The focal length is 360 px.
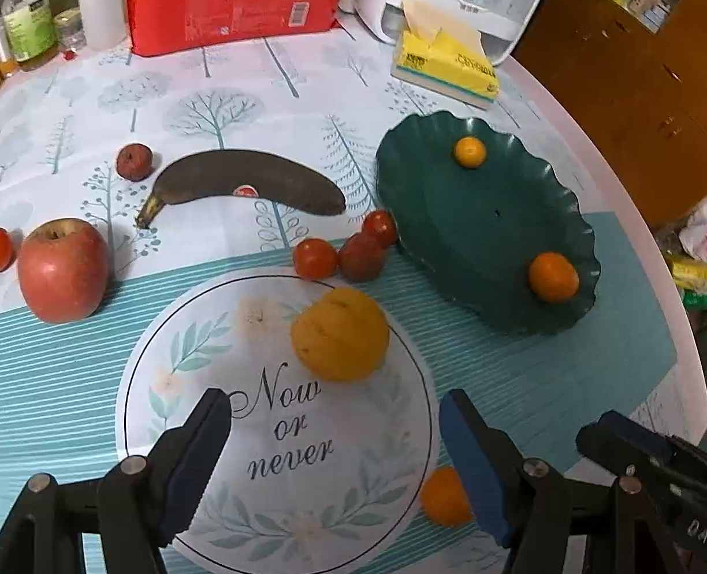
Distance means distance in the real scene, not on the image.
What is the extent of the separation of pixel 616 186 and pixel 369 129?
43.2 centimetres

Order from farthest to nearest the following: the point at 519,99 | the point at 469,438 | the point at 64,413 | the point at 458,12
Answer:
the point at 519,99
the point at 458,12
the point at 64,413
the point at 469,438

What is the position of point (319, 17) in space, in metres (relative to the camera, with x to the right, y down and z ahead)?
(-0.040, -0.373, 0.386)

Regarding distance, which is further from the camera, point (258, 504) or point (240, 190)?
point (240, 190)

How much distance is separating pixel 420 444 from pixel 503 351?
0.099 m

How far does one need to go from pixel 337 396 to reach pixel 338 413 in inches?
0.42

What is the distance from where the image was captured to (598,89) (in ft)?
4.231

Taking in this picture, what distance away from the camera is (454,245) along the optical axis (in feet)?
0.905

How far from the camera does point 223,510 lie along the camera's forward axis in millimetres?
161

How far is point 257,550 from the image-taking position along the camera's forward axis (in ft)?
0.510

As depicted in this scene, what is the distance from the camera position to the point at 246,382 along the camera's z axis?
19.9cm

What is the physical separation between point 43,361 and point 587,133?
2.135 metres

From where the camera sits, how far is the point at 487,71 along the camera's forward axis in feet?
1.206

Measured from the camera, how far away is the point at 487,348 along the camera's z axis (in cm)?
25.0

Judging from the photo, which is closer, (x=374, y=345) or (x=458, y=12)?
(x=374, y=345)

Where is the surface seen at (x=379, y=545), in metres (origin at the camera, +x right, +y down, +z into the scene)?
(0.019, 0.155, 0.172)

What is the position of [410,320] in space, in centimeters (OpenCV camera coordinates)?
(4.0, 2.3, 24.4)

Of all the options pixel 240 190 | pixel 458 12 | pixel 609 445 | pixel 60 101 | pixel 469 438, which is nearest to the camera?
pixel 469 438

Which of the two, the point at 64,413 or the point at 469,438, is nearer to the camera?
the point at 469,438

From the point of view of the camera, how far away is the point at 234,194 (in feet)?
0.807

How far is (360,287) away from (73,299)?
18.6 cm

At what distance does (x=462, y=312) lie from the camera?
0.846 ft

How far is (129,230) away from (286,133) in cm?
16.2
